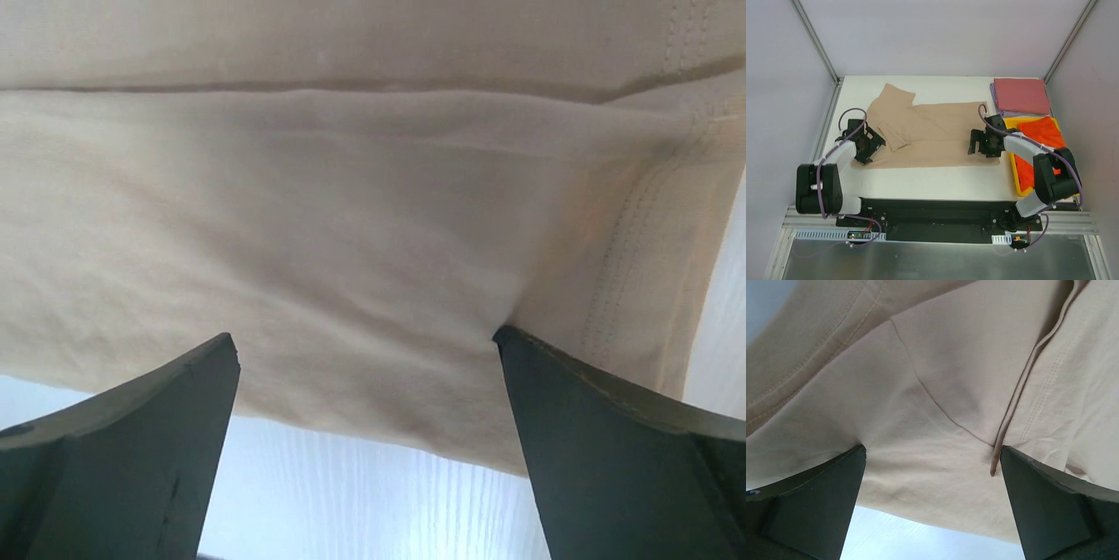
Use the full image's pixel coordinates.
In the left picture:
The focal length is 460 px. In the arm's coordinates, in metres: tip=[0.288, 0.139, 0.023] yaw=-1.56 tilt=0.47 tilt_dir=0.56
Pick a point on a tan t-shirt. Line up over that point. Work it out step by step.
Tan t-shirt: at (348, 198)
Going straight down, the gripper lands at: (379, 321)
Gap right in the picture ≈ -0.011 m
Gap up in the picture ≈ 0.042 m
Picture right, in the arm's axes = (cos(yaw), sin(yaw)) = (cos(-1.56), sin(-1.56)) = (0.011, -1.000)
Picture up, in the arm's axes = (-sin(yaw), cos(yaw)) = (1.000, 0.011)
Move = gap right * picture right + gap up * picture up = -0.011 * (0.011, -1.000) + 0.042 * (1.000, 0.011) = (0.042, 0.011) m
Target = tip + move = (0.288, 0.139) + (0.042, 0.011) = (0.330, 0.150) m
Length of the move = sqrt(0.042^2 + 0.011^2) = 0.043 m
Lined up already (within 0.02 m)? 0.043 >= 0.02, so no
